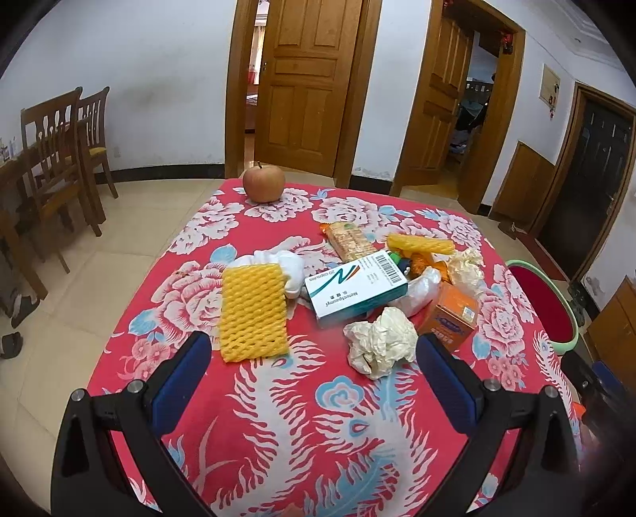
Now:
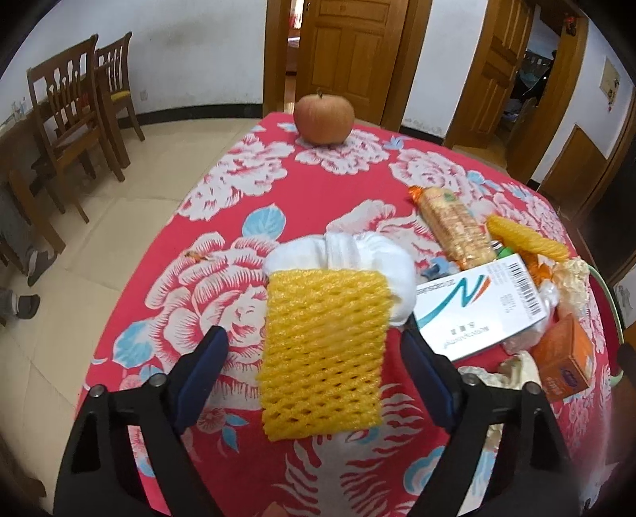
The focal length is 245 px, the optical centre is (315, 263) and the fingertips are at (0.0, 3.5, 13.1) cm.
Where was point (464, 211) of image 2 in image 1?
[358, 233]
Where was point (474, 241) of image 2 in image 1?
[364, 251]
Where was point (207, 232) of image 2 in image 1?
[188, 261]
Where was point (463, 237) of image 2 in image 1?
[354, 250]
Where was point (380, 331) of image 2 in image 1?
[280, 293]
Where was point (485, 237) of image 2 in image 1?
[374, 248]
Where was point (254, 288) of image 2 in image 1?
[218, 288]
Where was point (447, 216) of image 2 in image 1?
[343, 238]
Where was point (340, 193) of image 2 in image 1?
[272, 234]
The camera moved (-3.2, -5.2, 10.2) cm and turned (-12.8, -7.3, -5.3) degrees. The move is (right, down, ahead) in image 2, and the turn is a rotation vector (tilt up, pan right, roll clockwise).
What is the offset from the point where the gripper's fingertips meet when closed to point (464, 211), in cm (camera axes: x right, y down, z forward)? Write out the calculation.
Same point in image 1: (358, 233)
Lens distortion: too large to triangulate
Depth by eye: about 18.5 cm
Right of the camera: about 13.4 cm
Down from the camera: about -4.6 cm
Offset = (right, down, depth) - fingertips = (13.4, -4.6, 18.5) - (0.0, 3.5, 13.1) = (13.4, -8.1, 5.4) cm
If I closed now, would that point be between the fingertips? no
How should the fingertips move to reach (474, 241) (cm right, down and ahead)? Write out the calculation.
Same point in image 1: (364, 251)
Lens distortion: too large to triangulate
Depth by eye: about 16.8 cm
Right of the camera: about 13.0 cm
Down from the camera: about -1.8 cm
Offset = (right, down, depth) - fingertips = (13.0, -1.8, 16.8) - (0.0, 3.5, 13.1) = (13.0, -5.3, 3.7) cm
If I closed now, would that point be between the fingertips? no
